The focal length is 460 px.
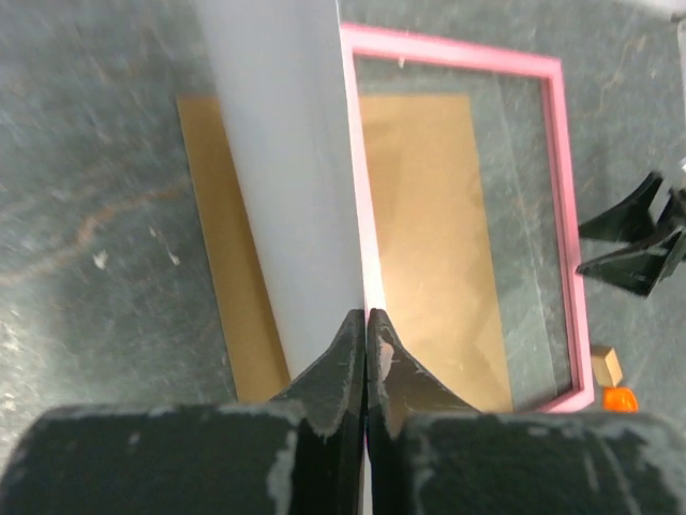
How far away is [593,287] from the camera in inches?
24.60

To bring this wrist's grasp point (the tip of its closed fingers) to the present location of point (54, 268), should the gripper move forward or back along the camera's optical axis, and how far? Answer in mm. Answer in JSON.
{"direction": "forward", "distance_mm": 163}

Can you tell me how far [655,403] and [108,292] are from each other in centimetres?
81.9

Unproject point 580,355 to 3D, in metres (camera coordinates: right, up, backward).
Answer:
(0.314, -0.130, -0.590)

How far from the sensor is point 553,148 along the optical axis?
1.903 ft

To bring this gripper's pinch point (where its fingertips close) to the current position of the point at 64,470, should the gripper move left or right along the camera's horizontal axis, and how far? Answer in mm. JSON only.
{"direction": "left", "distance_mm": 27}

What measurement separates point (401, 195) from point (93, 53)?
0.886 ft

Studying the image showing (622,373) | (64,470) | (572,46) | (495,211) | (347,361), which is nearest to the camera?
(64,470)

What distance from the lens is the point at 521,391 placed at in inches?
21.36

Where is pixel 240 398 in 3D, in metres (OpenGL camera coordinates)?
(-0.080, -0.112, -0.371)

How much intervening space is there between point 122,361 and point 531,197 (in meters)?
0.469

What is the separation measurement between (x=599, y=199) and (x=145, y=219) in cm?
59.0

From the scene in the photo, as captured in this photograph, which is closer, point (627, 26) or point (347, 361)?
point (347, 361)

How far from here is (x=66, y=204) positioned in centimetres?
31.6

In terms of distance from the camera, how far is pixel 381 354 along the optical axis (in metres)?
0.101

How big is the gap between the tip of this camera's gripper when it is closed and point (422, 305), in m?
0.323

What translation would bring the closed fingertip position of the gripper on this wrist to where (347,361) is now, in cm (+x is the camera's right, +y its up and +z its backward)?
(-0.7, -0.3, 5.1)

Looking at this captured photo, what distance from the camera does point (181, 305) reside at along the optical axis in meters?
0.351

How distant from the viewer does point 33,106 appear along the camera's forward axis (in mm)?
307

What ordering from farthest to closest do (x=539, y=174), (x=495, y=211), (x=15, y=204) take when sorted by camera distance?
(x=539, y=174)
(x=495, y=211)
(x=15, y=204)

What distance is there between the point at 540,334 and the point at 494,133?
0.252m

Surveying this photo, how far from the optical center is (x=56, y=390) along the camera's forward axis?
1.022 ft

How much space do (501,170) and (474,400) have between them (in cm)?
26.3

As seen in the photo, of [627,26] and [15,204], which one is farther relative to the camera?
[627,26]

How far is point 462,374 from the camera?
0.486 metres

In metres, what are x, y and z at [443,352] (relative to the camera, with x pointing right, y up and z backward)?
(0.104, -0.098, -0.474)

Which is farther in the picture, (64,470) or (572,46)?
(572,46)
